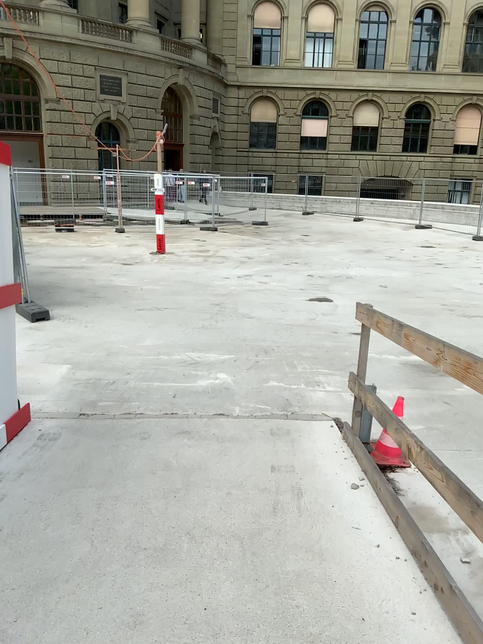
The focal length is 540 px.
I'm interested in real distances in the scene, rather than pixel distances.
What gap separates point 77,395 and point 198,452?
1.64 meters

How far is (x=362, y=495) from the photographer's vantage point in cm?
316

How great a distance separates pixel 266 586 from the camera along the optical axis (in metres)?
2.34

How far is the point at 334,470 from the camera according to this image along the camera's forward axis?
3492 millimetres

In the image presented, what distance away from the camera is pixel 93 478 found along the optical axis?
331cm

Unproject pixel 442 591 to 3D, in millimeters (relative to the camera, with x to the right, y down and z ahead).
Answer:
(813, 1101, 2178)

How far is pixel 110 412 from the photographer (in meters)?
4.45

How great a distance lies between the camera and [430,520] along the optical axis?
10.9 feet

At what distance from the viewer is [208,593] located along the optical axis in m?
2.28

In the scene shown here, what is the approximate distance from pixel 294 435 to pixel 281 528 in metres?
1.29

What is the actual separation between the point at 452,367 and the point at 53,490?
2324 mm

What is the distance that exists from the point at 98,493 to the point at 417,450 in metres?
1.81

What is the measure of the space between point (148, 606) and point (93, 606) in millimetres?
225

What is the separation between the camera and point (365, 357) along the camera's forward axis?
147 inches

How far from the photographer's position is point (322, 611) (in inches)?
86.5

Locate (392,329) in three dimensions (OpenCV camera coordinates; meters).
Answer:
(0.84, 0.05, 2.99)

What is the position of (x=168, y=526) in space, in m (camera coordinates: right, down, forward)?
(-0.39, 1.07, 2.79)
